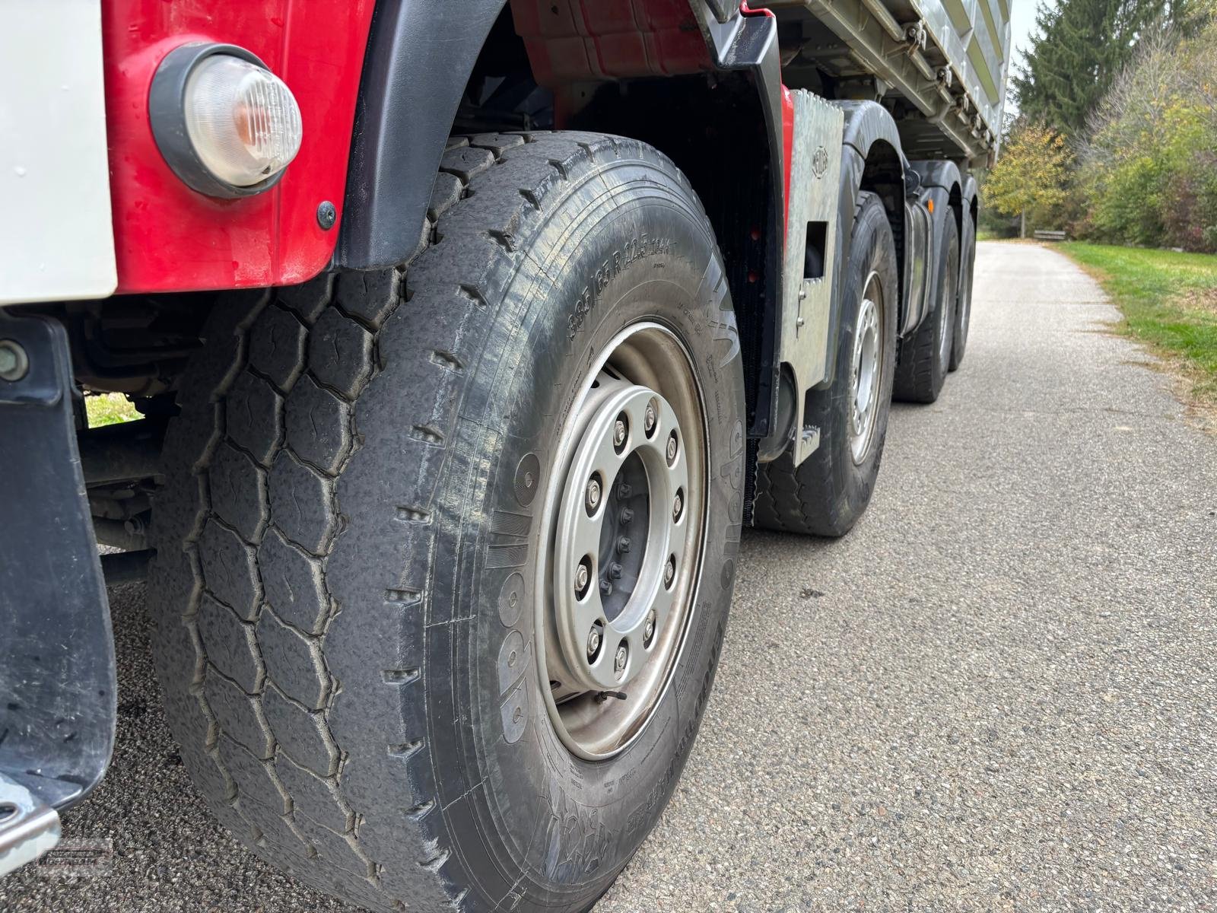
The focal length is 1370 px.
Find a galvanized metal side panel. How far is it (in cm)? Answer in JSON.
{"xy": [796, 287], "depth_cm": 348.0}
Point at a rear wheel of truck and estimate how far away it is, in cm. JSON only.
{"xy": [846, 399], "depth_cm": 412.1}
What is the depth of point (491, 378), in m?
2.33
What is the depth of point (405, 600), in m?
2.26
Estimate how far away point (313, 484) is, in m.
2.30
